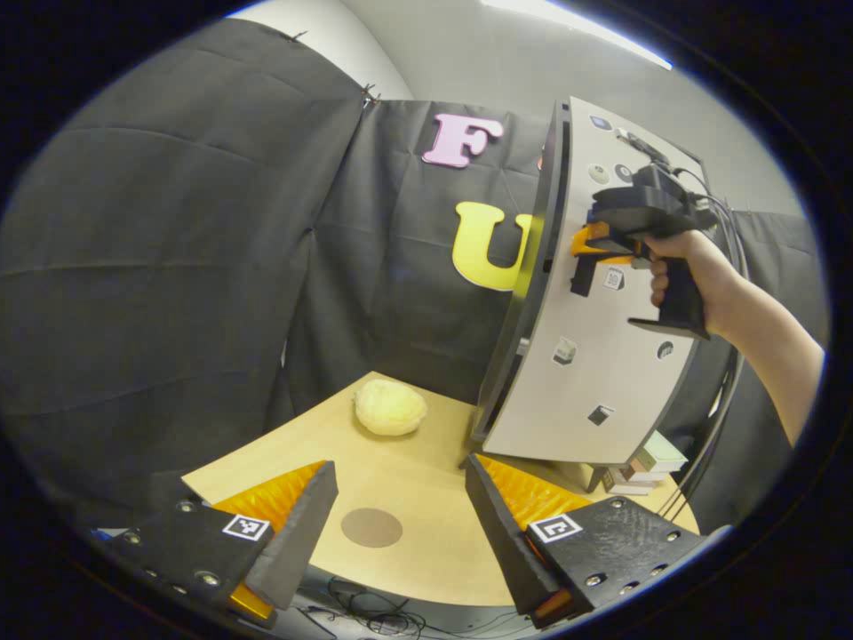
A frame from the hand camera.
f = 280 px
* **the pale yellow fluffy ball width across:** 19 cm
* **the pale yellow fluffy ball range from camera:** 66 cm
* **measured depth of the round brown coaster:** 38 cm
